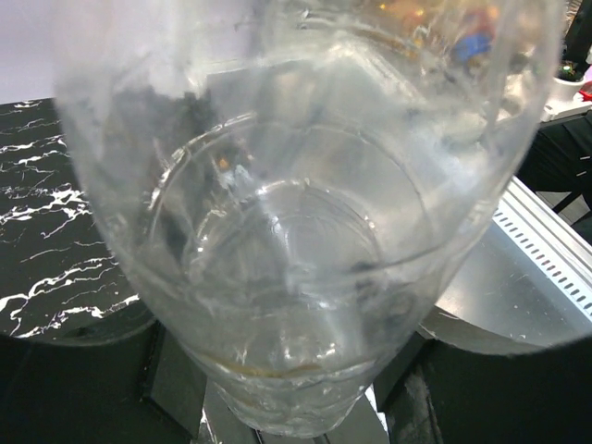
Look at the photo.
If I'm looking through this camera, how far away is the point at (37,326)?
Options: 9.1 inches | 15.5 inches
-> 15.5 inches
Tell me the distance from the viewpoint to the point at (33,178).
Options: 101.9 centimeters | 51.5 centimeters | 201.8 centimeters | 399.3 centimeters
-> 51.5 centimeters
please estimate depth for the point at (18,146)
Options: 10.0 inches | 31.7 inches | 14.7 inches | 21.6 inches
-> 21.6 inches
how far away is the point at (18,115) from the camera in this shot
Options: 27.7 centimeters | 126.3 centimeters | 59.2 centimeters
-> 59.2 centimeters
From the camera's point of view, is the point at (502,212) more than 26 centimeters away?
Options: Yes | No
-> Yes
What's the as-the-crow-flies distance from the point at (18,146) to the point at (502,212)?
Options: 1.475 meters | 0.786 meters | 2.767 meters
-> 0.786 meters
